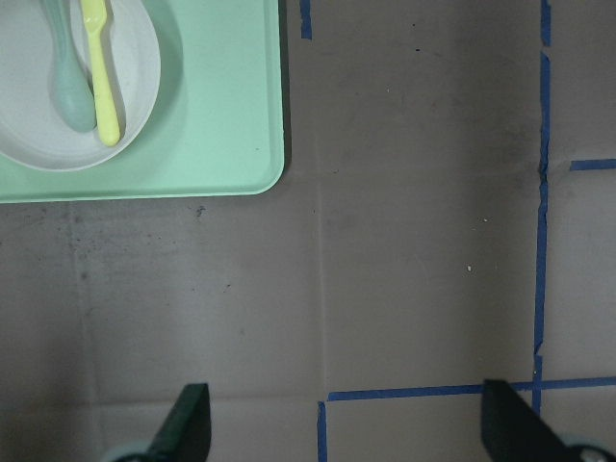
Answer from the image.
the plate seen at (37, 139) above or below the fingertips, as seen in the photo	above
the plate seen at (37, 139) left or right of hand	left
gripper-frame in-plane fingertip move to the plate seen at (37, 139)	left by 28.3 centimeters, up by 12.3 centimeters
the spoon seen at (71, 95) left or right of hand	left
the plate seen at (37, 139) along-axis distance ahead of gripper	29.2 centimeters
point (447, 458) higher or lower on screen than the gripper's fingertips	lower
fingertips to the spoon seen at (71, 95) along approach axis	29.0 centimeters
